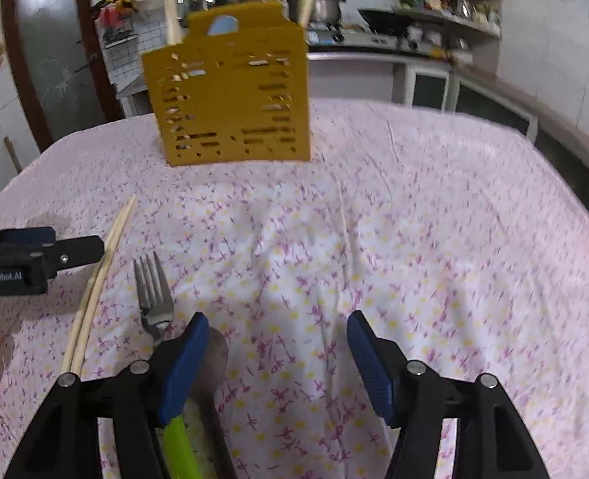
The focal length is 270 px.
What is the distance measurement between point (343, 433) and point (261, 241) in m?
0.125

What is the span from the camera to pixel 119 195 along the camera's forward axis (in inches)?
8.95

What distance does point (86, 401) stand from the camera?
0.052m

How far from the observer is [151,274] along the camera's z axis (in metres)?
0.159

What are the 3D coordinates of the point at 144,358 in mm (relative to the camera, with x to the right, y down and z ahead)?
(-81, 65, 119)

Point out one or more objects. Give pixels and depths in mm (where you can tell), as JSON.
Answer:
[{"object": "fork", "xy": [153, 295], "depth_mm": 148}, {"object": "metal spoon", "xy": [215, 358], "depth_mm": 120}, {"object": "pot", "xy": [324, 3]}]

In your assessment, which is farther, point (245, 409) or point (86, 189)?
point (86, 189)

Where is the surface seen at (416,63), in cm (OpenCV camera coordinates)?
(58.2, -81.4, 94.8)

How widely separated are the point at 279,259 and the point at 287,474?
121 mm

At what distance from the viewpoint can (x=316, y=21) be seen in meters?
0.870

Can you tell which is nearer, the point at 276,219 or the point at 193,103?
the point at 276,219

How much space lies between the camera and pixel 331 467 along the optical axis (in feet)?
0.270

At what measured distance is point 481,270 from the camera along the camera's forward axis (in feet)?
0.491

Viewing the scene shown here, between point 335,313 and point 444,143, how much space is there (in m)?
0.270

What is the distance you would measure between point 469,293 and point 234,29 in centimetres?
30.9

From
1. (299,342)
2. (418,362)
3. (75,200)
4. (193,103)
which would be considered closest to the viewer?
(418,362)

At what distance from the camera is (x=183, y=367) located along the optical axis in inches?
3.10

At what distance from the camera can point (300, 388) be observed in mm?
111
